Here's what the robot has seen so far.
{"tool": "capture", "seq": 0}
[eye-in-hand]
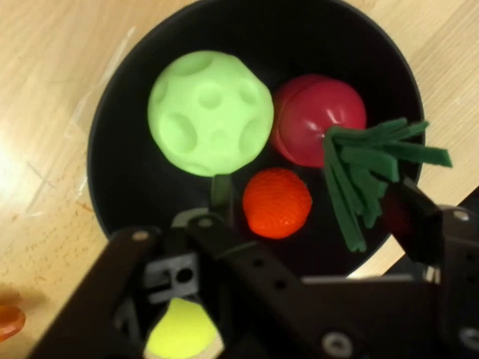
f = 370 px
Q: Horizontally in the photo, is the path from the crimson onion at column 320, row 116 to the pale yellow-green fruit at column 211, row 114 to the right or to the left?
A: left
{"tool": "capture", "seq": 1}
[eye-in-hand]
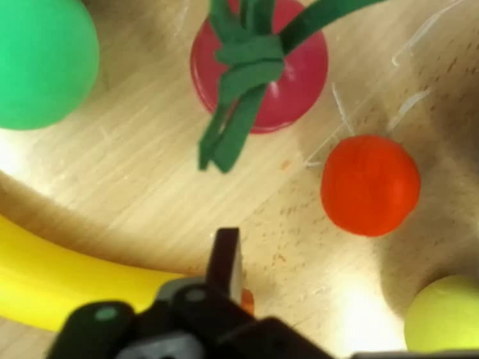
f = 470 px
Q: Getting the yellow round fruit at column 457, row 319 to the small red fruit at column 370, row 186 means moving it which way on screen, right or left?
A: left
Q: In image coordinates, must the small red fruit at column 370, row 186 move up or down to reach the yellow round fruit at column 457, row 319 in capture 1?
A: down
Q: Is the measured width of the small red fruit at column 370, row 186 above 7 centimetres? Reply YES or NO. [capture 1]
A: NO
